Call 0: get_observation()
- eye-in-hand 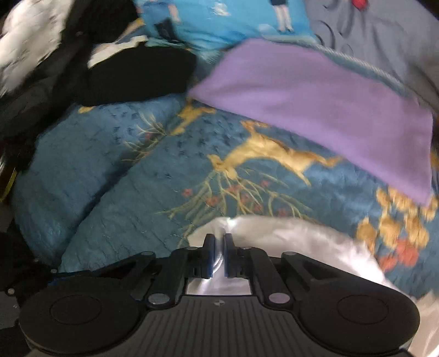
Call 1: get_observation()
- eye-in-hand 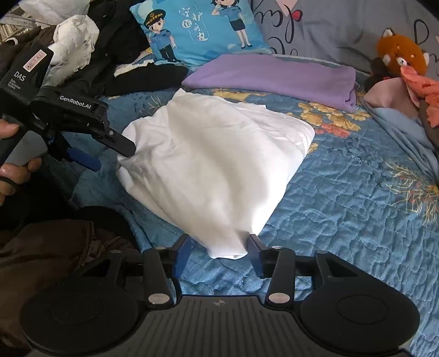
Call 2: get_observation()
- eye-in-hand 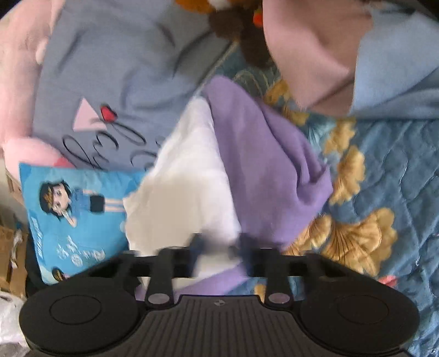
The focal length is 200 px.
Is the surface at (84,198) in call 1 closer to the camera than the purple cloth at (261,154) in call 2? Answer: no
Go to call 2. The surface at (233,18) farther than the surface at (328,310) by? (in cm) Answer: 13.9
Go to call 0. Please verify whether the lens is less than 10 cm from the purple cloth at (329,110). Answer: no
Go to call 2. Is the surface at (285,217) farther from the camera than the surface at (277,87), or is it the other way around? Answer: surface at (277,87)
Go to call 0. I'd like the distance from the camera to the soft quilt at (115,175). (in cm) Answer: 30.2
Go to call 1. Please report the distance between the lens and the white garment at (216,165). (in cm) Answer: 19.0
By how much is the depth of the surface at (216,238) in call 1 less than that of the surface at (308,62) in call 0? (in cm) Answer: 14.2
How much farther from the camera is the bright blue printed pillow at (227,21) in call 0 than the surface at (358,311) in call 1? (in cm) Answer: 26.3
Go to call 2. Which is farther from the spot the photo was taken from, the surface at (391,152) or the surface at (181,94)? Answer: surface at (181,94)
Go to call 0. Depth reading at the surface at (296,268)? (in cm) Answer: 7.4
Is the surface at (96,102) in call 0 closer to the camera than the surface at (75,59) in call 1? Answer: yes
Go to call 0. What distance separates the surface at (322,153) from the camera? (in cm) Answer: 22.3
